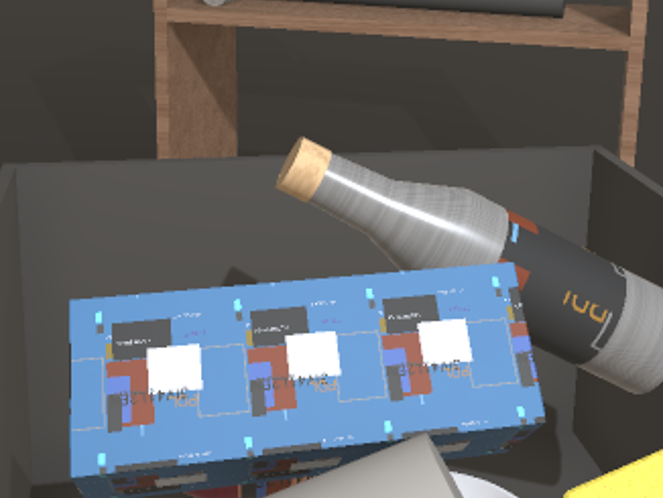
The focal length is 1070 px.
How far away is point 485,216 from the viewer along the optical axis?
1.834 ft

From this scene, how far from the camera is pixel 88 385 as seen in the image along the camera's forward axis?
46.5 centimetres

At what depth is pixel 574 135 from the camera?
5.332ft

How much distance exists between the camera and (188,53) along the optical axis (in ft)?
3.11

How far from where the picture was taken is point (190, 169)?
0.69 metres

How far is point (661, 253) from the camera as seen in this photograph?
0.64 metres

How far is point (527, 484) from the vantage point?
748mm

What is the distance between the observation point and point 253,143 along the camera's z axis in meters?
1.55

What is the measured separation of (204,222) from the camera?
0.71m
